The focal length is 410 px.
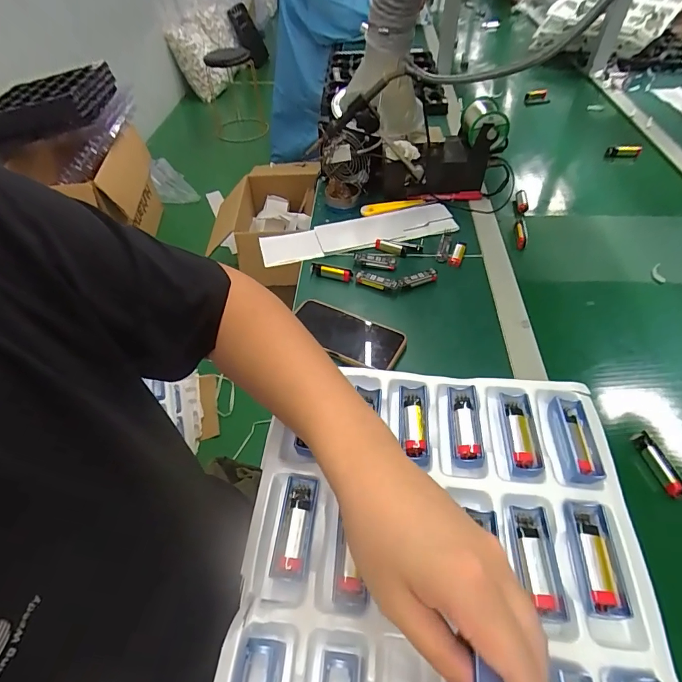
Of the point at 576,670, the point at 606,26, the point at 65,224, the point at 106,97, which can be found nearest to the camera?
the point at 65,224

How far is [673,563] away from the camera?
54.2cm

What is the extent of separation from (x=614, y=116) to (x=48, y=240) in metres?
1.370

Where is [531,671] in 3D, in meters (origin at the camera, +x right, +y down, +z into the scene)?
(0.088, 0.153, 0.188)

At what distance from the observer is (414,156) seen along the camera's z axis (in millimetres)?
738

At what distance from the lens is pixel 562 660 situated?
0.915 ft

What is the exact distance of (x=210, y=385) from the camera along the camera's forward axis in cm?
145.2

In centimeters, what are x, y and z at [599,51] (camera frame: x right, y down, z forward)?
(83.9, -93.8, 132.2)

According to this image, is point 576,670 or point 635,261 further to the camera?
point 635,261

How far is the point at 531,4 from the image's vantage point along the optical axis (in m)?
1.972

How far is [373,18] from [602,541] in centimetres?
78.8

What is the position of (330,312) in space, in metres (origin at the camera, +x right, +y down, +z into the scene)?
(-0.016, -0.042, 0.589)

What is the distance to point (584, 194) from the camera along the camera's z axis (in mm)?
1092

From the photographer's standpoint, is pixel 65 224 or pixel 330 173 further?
pixel 330 173

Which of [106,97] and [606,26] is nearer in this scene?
[606,26]

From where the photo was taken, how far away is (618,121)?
1100 millimetres

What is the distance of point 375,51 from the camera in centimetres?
69.1

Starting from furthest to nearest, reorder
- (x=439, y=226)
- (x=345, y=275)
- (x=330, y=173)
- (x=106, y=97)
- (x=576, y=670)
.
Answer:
(x=106, y=97) → (x=330, y=173) → (x=439, y=226) → (x=345, y=275) → (x=576, y=670)

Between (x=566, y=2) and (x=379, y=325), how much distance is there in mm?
1476

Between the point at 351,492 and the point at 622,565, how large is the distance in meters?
0.238

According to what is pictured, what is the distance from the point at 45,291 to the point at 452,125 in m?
1.191

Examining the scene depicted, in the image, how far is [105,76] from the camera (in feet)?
5.769

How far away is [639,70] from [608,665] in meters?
1.700
